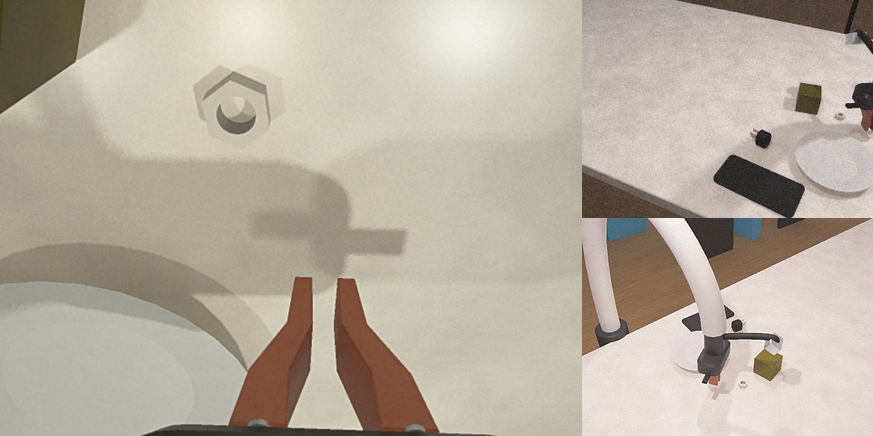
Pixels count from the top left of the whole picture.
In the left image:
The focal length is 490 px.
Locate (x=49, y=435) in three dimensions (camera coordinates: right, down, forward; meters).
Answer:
(-0.120, 0.108, 0.246)

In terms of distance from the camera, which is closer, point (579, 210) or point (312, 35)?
point (312, 35)

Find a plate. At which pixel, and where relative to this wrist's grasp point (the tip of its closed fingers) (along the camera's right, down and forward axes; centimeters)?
[106,364], offset (-9.4, 3.6, 4.7)

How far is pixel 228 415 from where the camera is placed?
225mm

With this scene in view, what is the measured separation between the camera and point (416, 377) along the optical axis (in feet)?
0.75

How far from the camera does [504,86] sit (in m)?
0.16

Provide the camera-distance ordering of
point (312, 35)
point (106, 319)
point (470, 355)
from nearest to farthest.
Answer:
point (312, 35)
point (106, 319)
point (470, 355)

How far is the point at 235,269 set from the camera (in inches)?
7.75

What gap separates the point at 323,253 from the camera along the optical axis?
7.58 inches

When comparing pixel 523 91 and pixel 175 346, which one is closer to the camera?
pixel 523 91

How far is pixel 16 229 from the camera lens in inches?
7.37

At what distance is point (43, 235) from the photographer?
0.19m

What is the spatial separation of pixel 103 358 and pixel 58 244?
5.9cm

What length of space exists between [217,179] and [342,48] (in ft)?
0.20

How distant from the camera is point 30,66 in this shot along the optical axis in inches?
4.77

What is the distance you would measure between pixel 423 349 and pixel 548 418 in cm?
8.4

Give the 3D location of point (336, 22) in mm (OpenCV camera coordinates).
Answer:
(13, -58, 147)

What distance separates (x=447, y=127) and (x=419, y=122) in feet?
0.03

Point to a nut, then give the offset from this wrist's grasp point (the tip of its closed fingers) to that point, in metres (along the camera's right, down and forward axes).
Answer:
[228,126], offset (-0.031, -0.059, -0.014)
